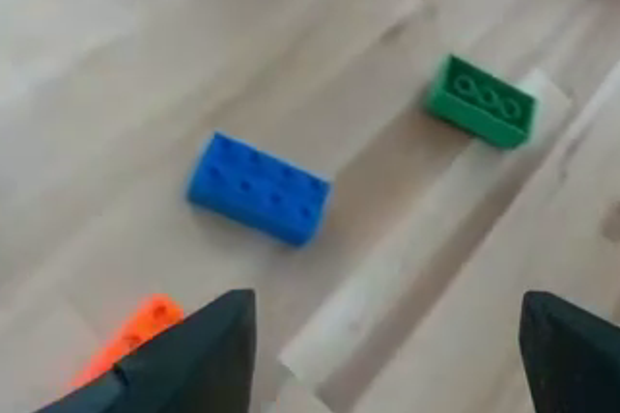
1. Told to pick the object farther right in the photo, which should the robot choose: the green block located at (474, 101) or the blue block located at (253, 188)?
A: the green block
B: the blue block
A: the green block
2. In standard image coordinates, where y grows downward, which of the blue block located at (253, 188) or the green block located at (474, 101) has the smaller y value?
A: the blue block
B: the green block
B: the green block
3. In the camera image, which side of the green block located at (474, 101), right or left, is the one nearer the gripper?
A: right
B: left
B: left
